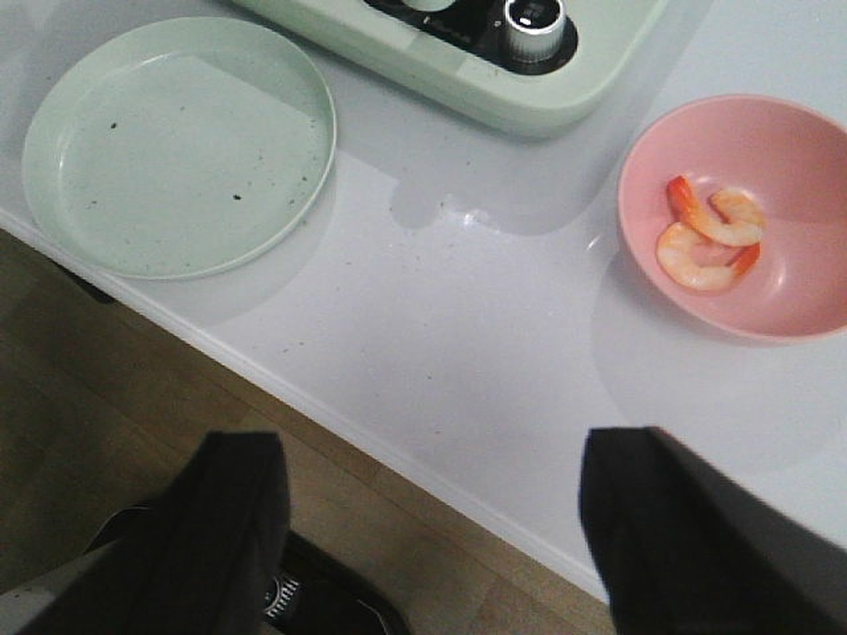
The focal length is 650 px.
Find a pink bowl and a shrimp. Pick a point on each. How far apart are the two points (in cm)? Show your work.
Pink bowl: at (774, 148), depth ≈ 35.0 cm
Shrimp: at (736, 225), depth ≈ 35.2 cm
Offset across the image ≈ 4.5 cm
Depth offset = 35.2 - 35.0 = 0.2 cm
Total distance = √(offset across the image² + depth offset²) = √(4.5² + 0.2²) = 4.5 cm
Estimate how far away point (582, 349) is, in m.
0.353
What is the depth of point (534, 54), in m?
0.344
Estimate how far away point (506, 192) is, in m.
0.390
